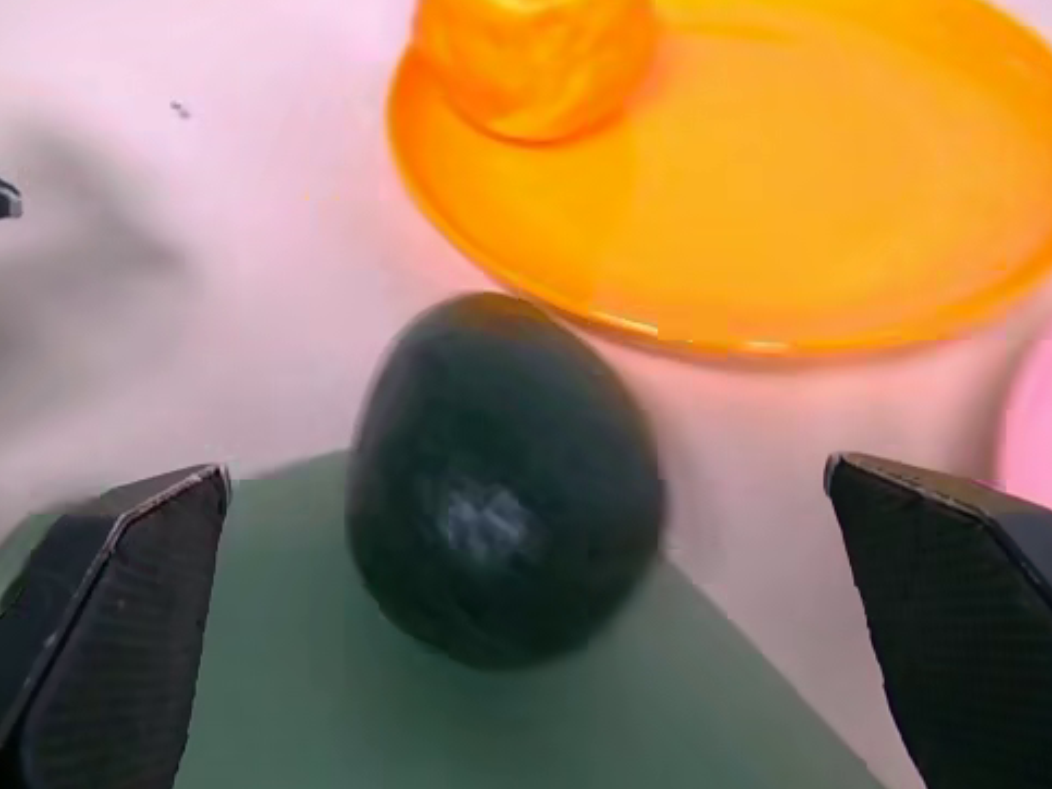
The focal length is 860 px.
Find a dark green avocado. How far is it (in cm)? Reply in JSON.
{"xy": [502, 480], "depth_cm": 13.8}
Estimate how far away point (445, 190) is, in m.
0.250
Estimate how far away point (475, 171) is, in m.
0.257
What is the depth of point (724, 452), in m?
0.200
